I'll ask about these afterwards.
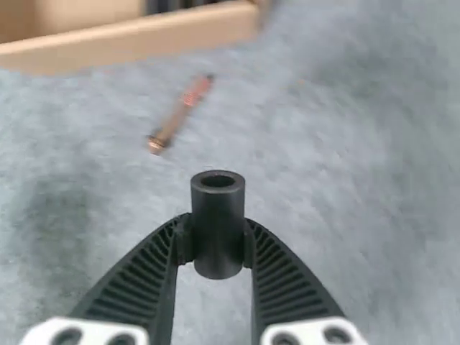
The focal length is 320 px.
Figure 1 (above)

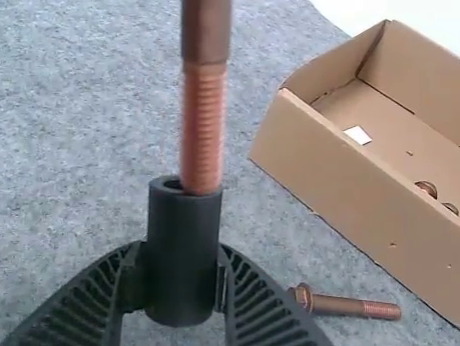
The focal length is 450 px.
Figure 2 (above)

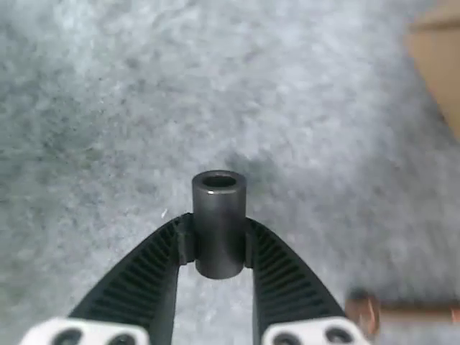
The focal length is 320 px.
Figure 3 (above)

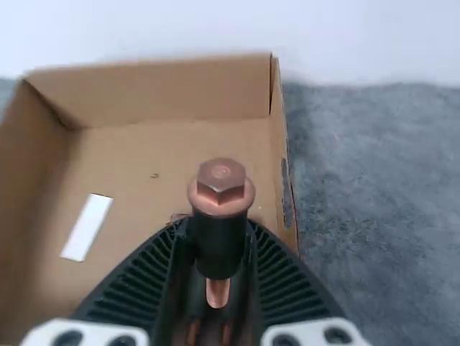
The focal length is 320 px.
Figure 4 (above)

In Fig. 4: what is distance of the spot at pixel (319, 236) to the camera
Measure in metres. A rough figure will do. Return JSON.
{"value_m": 0.23}
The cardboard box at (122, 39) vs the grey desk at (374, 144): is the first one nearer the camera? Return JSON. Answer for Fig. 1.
{"value": true}
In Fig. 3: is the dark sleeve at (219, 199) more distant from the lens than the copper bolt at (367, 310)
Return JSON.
{"value": false}
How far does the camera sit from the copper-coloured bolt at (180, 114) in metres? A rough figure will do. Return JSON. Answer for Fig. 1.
{"value_m": 0.27}
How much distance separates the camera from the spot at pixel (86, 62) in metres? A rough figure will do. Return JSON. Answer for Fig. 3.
{"value_m": 0.11}
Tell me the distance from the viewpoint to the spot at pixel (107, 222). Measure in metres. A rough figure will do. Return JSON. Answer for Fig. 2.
{"value_m": 0.28}
